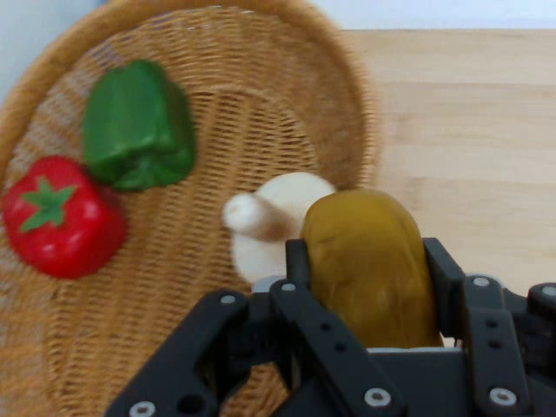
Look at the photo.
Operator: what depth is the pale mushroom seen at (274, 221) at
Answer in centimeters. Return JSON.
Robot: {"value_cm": 28.9}
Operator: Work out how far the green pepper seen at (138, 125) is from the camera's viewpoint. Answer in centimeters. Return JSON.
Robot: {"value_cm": 33.9}
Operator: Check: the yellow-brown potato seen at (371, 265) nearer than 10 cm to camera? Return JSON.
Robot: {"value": false}
